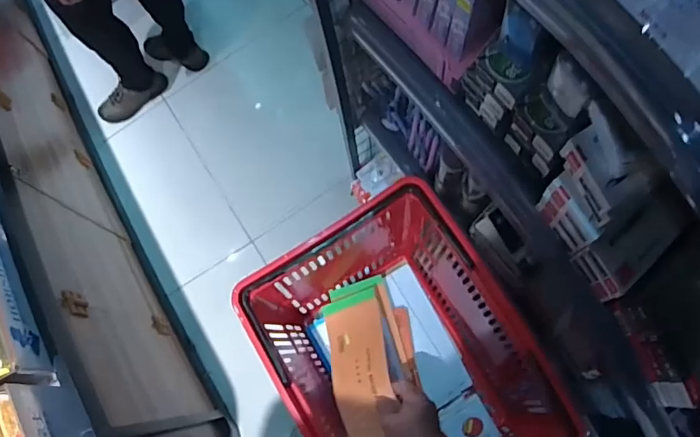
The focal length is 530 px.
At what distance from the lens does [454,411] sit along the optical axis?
31.66 inches

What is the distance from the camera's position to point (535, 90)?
552 mm

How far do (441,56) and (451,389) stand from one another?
1.749ft

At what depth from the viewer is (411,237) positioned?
2.827ft

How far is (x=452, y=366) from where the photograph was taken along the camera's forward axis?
2.901 feet

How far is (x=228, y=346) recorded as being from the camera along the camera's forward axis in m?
1.398

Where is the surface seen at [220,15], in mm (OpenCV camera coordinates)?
(-430, -702, 1708)

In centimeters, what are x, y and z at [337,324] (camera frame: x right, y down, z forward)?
(-1.5, 17.2, 86.3)

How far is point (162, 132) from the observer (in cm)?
161.7

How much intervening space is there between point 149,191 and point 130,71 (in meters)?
0.382

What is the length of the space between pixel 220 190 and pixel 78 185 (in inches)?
17.47

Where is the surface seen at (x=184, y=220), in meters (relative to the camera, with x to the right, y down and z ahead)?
(-0.497, 0.010, 1.552)

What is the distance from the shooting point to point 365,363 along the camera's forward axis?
794mm

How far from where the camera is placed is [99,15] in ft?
3.963

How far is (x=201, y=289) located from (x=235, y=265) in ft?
0.385

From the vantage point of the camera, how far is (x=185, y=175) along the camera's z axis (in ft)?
5.220

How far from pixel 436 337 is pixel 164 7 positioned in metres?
1.201
